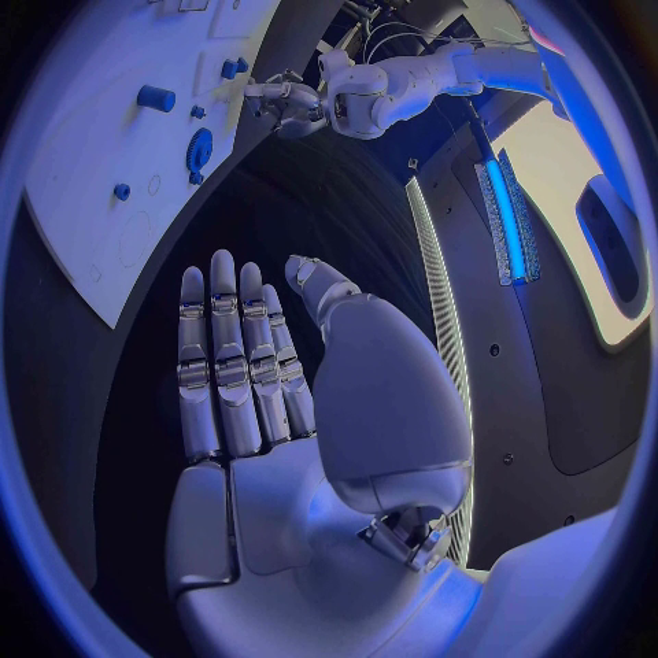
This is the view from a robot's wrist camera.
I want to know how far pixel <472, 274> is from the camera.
139.9 centimeters
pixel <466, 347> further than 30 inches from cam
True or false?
true
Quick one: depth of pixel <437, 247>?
181.1 centimeters
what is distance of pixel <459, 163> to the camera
159.6 centimeters
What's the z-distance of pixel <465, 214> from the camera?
152.1 centimeters
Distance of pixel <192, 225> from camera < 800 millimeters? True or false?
true
